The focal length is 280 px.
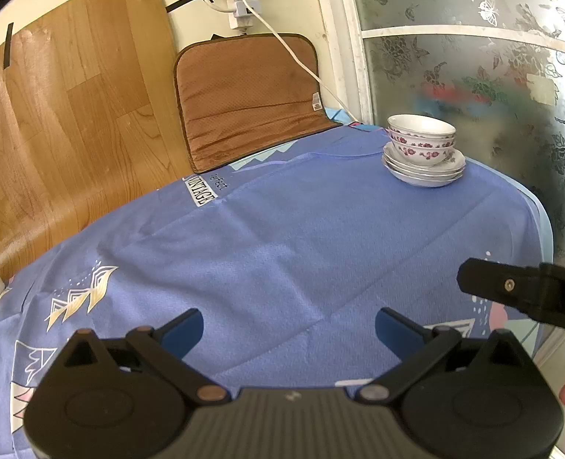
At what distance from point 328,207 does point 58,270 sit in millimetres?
454

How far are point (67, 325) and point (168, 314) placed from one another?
0.503ft

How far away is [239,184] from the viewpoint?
1.436ft

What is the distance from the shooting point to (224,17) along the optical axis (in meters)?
0.516

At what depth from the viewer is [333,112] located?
745 millimetres

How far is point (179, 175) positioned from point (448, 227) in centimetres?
56.5

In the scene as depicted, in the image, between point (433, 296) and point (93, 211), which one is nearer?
point (433, 296)

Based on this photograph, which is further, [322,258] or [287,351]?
[322,258]

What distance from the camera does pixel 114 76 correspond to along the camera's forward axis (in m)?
0.459

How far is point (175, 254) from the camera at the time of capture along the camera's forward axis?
0.308 metres

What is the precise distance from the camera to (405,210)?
293 mm

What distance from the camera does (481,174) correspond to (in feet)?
1.048

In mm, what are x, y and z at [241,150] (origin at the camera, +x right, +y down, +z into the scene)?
(-94, -181, 606)

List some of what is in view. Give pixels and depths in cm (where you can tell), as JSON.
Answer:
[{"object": "white cable", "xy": [293, 55]}, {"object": "red flower band", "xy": [421, 140]}, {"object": "frosted flowered glass door", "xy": [488, 85]}, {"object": "blue tablecloth", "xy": [286, 233], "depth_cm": 29.4}, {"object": "brown cushion", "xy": [248, 100], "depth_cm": 62.4}]

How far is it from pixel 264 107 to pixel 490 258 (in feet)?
1.985

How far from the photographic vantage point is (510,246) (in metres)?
0.221

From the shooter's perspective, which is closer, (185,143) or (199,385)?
(199,385)

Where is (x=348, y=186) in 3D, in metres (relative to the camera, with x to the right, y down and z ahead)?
(0.087, -0.057, 0.354)
